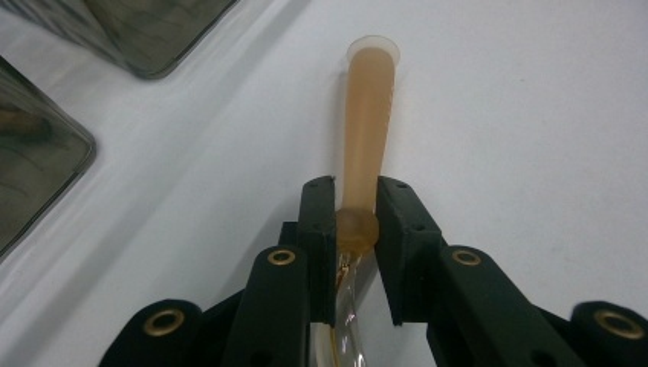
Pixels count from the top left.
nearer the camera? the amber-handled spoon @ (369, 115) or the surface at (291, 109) The amber-handled spoon @ (369, 115)
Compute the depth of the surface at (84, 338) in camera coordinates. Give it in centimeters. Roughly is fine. 10 centimeters
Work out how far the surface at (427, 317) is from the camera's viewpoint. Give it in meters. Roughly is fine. 0.07 meters
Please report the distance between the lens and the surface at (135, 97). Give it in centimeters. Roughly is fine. 13 centimeters
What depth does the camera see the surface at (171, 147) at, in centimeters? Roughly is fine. 13 centimeters
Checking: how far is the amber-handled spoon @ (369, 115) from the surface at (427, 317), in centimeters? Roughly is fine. 6 centimeters
